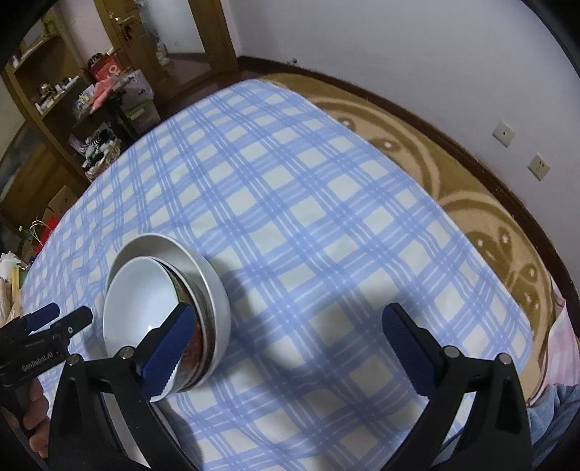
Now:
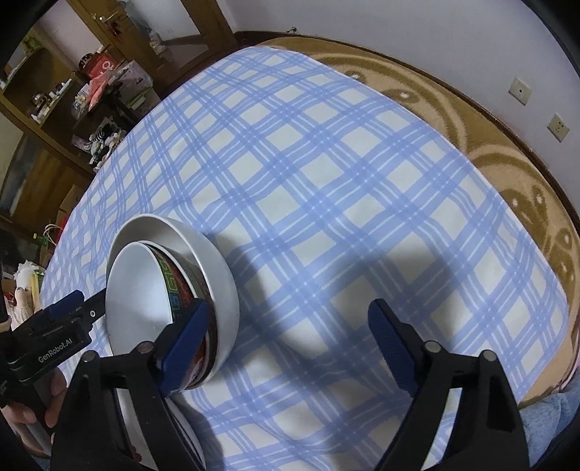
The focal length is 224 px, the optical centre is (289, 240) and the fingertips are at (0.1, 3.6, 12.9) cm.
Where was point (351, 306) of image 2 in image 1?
[326, 327]
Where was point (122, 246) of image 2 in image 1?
[128, 259]
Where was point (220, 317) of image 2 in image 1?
[218, 330]
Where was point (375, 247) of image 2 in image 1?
[348, 279]
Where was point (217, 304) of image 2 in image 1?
[216, 319]
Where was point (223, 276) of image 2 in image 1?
[220, 295]
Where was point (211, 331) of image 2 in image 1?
[209, 342]
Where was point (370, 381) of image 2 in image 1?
[341, 391]
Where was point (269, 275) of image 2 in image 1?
[257, 297]
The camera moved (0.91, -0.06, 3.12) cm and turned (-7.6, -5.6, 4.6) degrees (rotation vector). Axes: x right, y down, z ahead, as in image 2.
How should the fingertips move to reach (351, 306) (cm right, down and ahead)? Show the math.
Match in image 1: (326, 327)
Lens distortion: too large to triangulate
Depth ≈ 14.7 cm
Right of the camera ≈ 4.3 cm
Down from the camera ≈ 4.6 cm
From the fingertips = (right, down, depth) − fingertips = (4.3, 4.6, 14.7) − (0.1, 3.6, 12.9) = (4.2, 1.0, 1.8) cm
Between the fingers? maybe
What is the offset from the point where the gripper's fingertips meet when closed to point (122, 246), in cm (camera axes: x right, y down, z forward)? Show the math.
Match in image 1: (128, 259)
Lens distortion: too large to triangulate
Depth ≈ 15.3 cm
Right of the camera ≈ -14.4 cm
Down from the camera ≈ 0.6 cm
From the fingertips = (right, down, depth) − fingertips = (-14.4, 0.6, 15.3) − (0.1, 3.6, 12.9) = (-14.5, -3.0, 2.4) cm
Between the fingers? no
